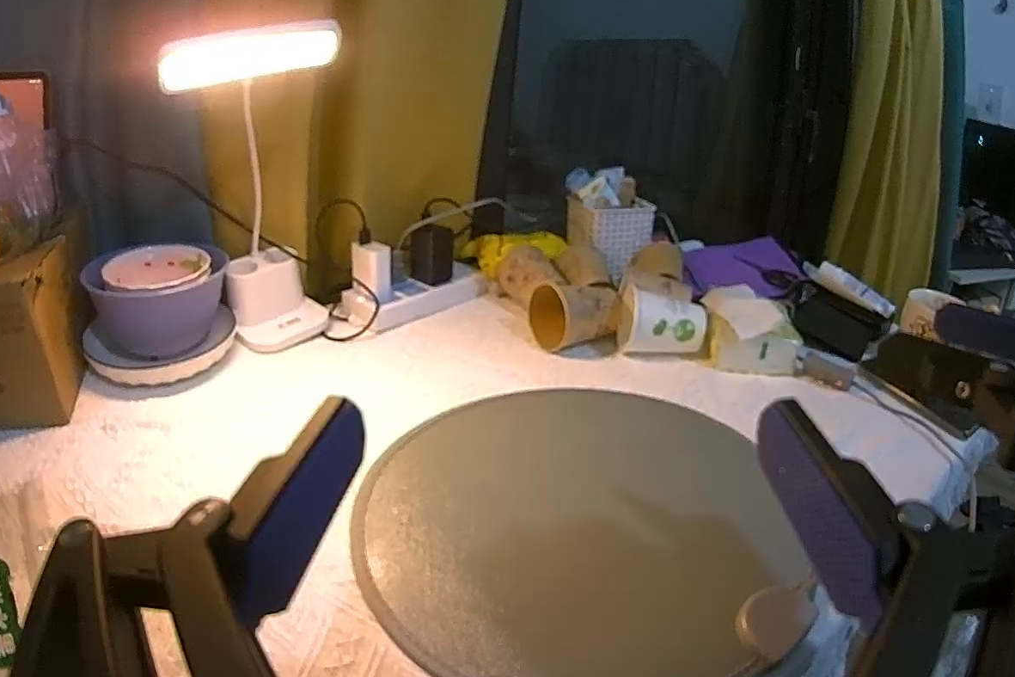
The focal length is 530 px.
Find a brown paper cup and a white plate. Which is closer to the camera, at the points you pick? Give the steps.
Brown paper cup: pixel (562, 314), depth ≈ 55.9 cm
White plate: pixel (113, 365), depth ≈ 34.6 cm
Comparison: 34.6 < 55.9
Closer: white plate
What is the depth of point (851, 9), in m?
1.023
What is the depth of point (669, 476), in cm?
36.3
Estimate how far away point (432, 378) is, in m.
0.477
